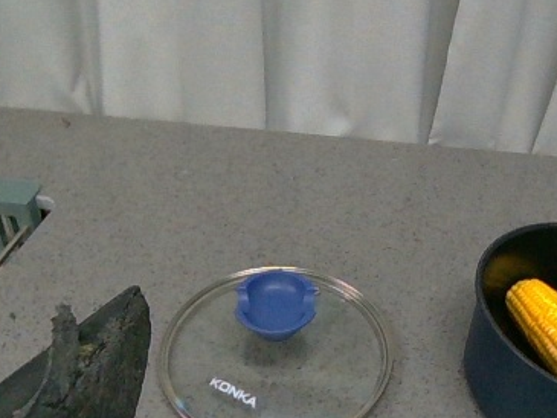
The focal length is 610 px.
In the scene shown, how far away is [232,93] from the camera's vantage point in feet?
2.380

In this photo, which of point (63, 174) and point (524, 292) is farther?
point (63, 174)

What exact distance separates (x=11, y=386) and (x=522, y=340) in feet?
1.423

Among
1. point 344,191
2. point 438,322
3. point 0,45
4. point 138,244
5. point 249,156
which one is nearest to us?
point 438,322

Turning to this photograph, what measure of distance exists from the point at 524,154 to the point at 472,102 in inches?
3.75

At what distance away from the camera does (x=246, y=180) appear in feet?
2.148

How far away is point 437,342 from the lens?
1.522 ft

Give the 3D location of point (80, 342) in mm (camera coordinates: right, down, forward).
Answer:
(-26, 18, 84)

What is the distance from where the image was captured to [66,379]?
78mm

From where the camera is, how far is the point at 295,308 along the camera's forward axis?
43.1cm

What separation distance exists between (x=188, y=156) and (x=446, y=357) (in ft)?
1.231

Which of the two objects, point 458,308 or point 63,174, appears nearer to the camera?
point 458,308

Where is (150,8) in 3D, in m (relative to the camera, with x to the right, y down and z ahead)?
(-0.141, -0.223, 0.690)

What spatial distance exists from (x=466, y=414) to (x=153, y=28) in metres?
0.527

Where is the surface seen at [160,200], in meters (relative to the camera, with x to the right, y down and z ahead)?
(-0.115, -0.009, 0.624)

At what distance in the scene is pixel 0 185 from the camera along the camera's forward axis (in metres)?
0.646

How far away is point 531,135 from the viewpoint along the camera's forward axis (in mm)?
698

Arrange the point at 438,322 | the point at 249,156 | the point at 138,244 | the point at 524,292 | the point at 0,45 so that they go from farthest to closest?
the point at 0,45, the point at 249,156, the point at 138,244, the point at 438,322, the point at 524,292

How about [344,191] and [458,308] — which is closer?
[458,308]

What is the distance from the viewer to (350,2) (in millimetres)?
640

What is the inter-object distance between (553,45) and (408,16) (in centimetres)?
16.7

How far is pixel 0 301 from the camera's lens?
516 mm

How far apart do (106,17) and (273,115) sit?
8.59 inches
